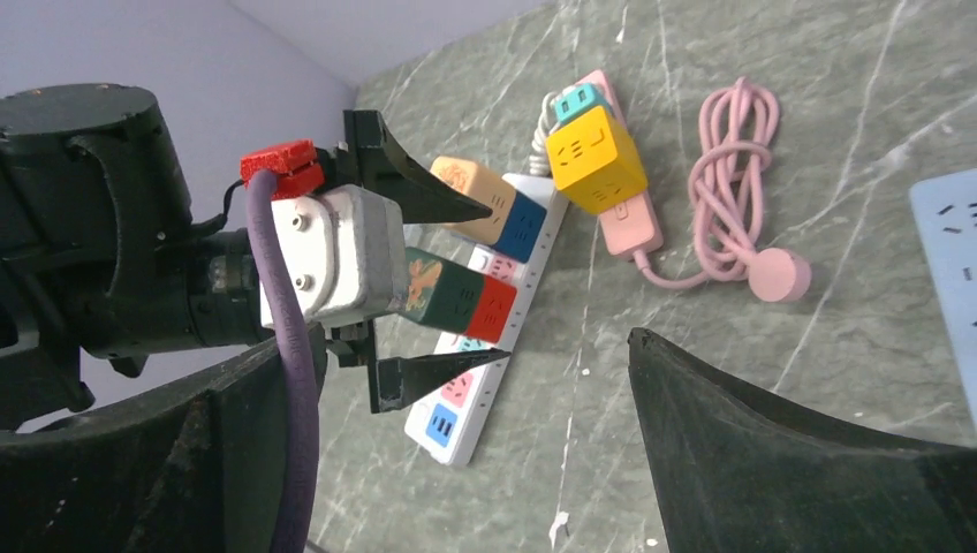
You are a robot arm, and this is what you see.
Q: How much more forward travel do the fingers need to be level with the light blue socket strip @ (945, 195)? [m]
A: Estimated 0.152 meters.
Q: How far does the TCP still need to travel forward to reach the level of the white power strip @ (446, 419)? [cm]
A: 12.8 centimeters more.
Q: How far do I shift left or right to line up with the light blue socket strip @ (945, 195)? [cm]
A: Roughly 28.1 centimeters to the right for the light blue socket strip @ (945, 195).
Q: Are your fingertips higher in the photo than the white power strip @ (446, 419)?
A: Yes.
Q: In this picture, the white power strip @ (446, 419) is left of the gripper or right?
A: Should be left.
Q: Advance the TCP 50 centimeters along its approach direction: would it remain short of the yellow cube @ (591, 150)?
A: No.
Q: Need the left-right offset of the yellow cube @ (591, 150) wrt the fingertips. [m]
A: About 0.081 meters to the right.
